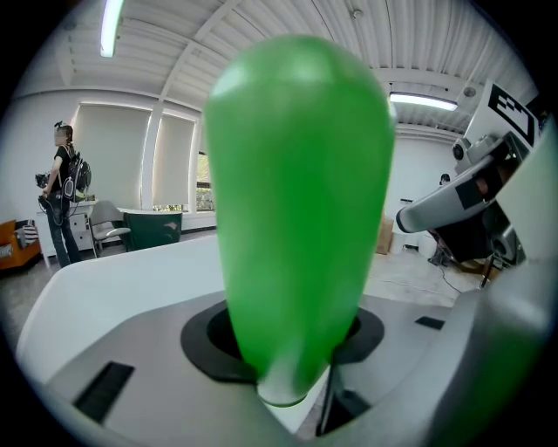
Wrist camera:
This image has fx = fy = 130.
The range from the camera to pixel (166, 191) is 7 feet.
The straight-line distance between pixel (187, 230) and pixel (198, 278) is 9 feet.
The scene depth at pixel (198, 278) is 1 foot.
Of pixel (203, 188) and pixel (161, 265), the shallower in depth is pixel (161, 265).
